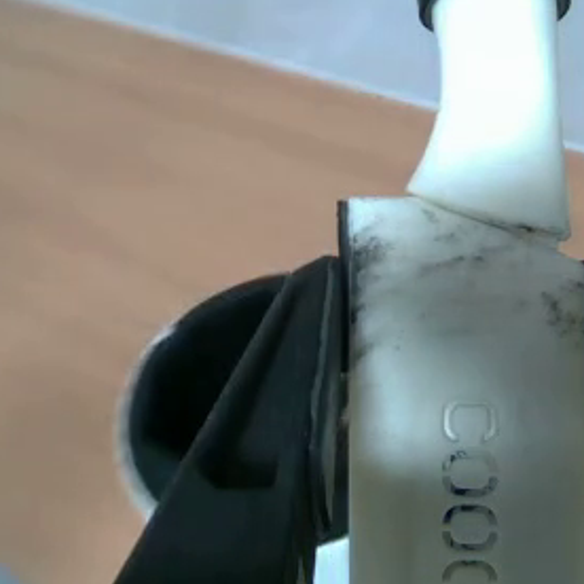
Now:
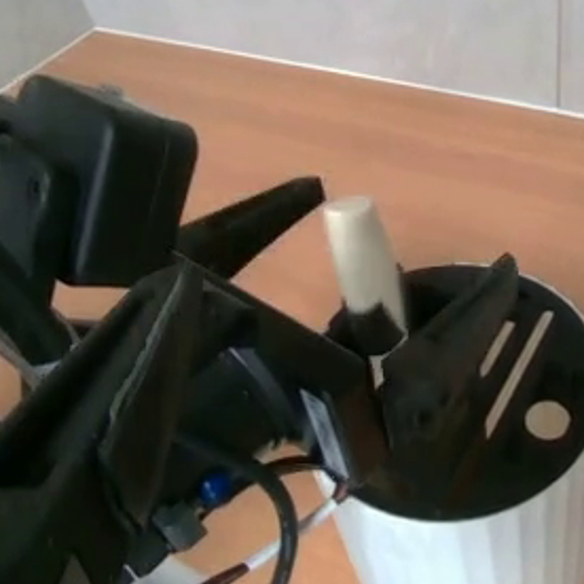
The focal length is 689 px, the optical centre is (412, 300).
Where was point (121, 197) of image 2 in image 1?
moved
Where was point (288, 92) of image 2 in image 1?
[186, 70]
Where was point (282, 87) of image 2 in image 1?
[179, 64]
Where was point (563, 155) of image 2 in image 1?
hidden
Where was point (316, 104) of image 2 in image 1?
[214, 86]
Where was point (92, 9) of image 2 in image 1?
out of view
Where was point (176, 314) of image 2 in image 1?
on the gripper
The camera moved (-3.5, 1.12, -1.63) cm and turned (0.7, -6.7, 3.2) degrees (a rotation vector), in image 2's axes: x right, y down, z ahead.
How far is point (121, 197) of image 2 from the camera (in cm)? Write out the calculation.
Same point in image 1: it moved, so can't triangulate
Estimated depth ≈ 20.9 cm
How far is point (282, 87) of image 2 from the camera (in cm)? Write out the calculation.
Same point in image 1: (179, 64)
Lens distortion: small
Corrected for the turn = (179, 64) rotated by (-0.7, 6.7, -3.2) degrees = (254, 92)
Disparity in x = 254 - 282 = -28 px
Pixels from centre = 254 - 412 = -158 px
Depth = (focal length * move right - pixels from centre * move ahead) / disparity = (689 * (-3.5) - (-158) * (-1.63)) / (-28) = (-2411.5 - 257.54) / (-28) = -2669.04 / (-28) = 95.3 cm
